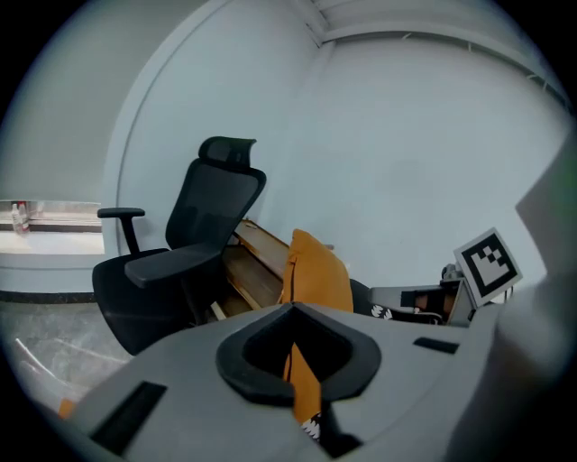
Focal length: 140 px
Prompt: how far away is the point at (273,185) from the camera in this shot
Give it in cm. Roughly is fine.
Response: 101 cm.

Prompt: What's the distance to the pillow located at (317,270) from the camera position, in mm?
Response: Its depth is about 344 mm.

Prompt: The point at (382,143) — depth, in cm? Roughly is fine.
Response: I'd say 56 cm.

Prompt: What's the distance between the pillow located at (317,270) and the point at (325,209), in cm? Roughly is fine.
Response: Just about 50 cm.

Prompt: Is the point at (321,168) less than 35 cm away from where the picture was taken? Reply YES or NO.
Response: NO

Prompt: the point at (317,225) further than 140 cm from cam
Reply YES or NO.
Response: NO

